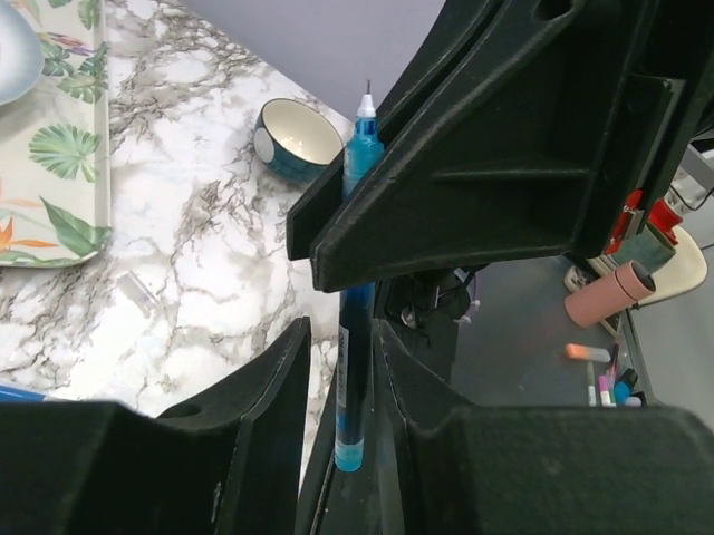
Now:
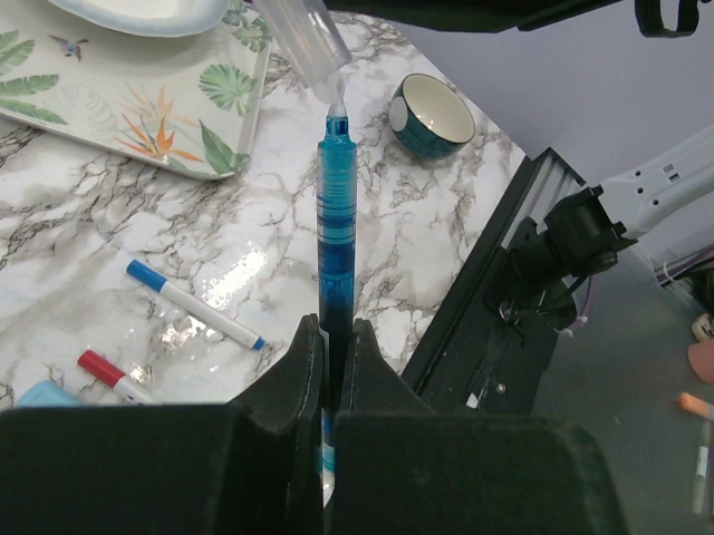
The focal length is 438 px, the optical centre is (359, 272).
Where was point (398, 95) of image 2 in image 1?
[260, 126]
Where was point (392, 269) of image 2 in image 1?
[291, 307]
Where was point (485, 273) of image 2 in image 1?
[381, 284]
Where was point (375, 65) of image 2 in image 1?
[229, 91]
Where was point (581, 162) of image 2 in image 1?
hidden
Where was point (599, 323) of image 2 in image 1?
[489, 300]
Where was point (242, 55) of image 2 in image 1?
[76, 109]
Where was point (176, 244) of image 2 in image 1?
[46, 350]
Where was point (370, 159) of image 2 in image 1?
[245, 196]
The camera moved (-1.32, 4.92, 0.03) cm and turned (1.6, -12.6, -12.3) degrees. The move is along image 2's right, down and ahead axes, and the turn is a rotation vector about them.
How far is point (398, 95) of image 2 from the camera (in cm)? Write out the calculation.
In image 1: (260, 126)
Lens distortion: small
With the camera's turn undone = (260, 126) rotated by (-1.6, 12.6, 12.3) degrees = (389, 135)
Disparity in y = 135 - 95 = 40 px
Pixels from centre = 135 - 272 = -137 px
Depth = (focal length * move down - pixels from centre * move ahead) / disparity = (438 * 4.92 - (-137) * 0.03) / 40 = (2154.96 - (-4.11)) / 40 = 2159.07 / 40 = 54.0 cm
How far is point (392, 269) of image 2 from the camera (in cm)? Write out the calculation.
In image 1: (291, 307)
Lens distortion: small
With the camera's turn undone = (291, 307) rotated by (-1.6, 12.6, 12.3) degrees = (380, 314)
Disparity in y = 314 - 269 = 45 px
Pixels from centre = 314 - 272 = 42 px
Depth = (focal length * move down - pixels from centre * move ahead) / disparity = (438 * 4.92 - 42 * 0.03) / 45 = (2154.96 - 1.26) / 45 = 2153.7 / 45 = 47.9 cm
